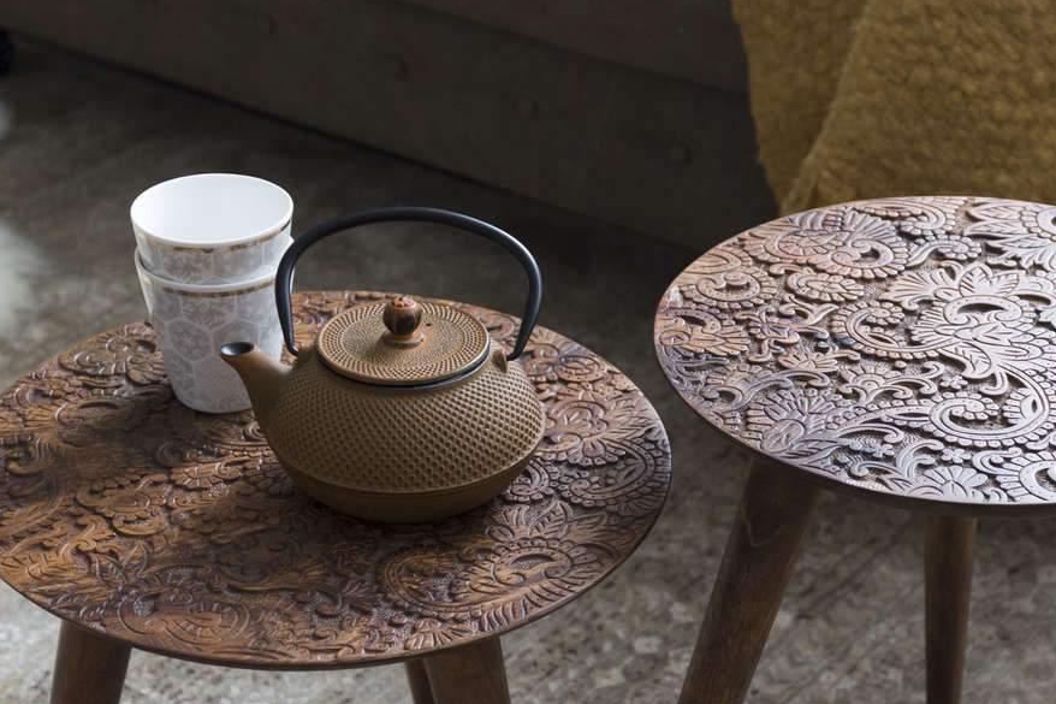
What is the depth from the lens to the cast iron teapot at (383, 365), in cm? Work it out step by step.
Opposite edges: (221, 351), (526, 351)
Actual size across the line of sight ≈ 14.6 cm
Apparent size = 526 - 221 = 305 px
Focal length ≈ 1940 px
Distance = focal length × actual size / apparent size = 1940 × 14.6 / 305 = 92.9 cm
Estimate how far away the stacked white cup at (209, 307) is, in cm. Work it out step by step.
Opposite edges: (211, 173), (211, 415)
Actual size across the line of sight ≈ 12.7 cm
Apparent size = 415 - 173 = 242 px
Distance = focal length × actual size / apparent size = 1940 × 12.7 / 242 = 101.8 cm
